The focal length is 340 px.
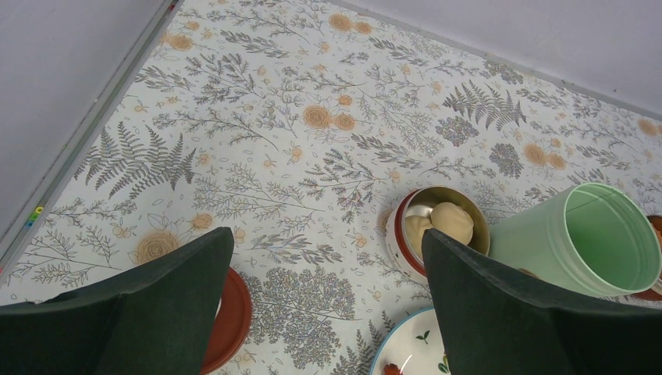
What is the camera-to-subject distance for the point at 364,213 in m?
0.431

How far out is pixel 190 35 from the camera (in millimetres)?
485

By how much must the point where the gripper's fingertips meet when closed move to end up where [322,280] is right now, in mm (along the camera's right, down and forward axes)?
(-9, 83, 237)

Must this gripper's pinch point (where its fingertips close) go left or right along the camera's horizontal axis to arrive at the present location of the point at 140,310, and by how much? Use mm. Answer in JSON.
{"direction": "left", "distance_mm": 43}

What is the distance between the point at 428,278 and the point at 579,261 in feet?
0.752

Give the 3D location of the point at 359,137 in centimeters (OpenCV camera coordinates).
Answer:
(3.8, -7.5, 47.6)

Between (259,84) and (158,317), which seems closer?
(158,317)

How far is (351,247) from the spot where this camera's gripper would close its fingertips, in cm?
26.5

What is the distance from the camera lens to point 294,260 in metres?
0.388

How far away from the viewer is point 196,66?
0.466 metres

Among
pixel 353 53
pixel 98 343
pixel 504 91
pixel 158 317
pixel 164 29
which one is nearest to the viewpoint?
pixel 98 343

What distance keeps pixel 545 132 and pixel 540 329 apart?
60.6 centimetres

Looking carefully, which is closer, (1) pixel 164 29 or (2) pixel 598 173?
(1) pixel 164 29

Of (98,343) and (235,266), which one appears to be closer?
(98,343)

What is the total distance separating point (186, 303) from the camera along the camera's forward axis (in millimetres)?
102

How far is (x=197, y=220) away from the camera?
38.3cm

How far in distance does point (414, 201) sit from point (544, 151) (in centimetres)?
29.5

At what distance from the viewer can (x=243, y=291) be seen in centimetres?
35.3

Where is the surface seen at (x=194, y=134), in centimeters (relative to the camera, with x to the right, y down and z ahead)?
(-17.5, -7.2, 42.4)

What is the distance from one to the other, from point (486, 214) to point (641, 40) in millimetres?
422

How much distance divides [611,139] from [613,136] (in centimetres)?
1.2

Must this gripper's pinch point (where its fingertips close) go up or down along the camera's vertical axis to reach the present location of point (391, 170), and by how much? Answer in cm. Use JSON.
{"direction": "up", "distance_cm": 4.7}

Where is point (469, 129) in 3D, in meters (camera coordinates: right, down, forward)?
(0.216, -0.098, 0.528)

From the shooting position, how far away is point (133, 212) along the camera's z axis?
371mm

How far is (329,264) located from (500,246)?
0.196 metres

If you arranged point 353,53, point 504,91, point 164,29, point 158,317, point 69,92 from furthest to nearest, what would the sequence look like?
point 504,91 > point 353,53 > point 164,29 > point 69,92 > point 158,317

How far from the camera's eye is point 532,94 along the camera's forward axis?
1.958 ft
